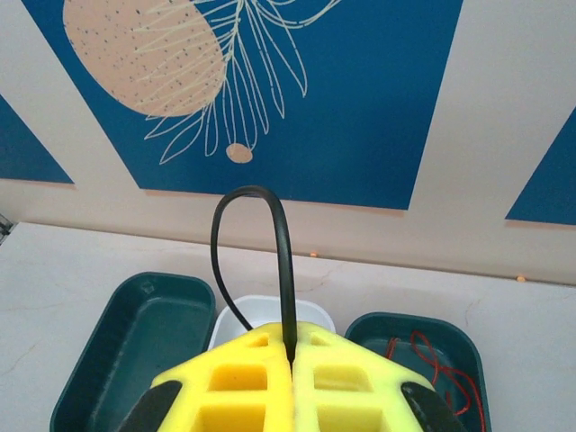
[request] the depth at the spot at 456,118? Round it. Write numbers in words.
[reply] thirty-six centimetres
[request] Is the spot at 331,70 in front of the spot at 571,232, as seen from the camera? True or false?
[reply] true
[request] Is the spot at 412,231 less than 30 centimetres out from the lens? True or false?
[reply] false
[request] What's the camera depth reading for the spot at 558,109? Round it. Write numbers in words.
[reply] thirty-three centimetres
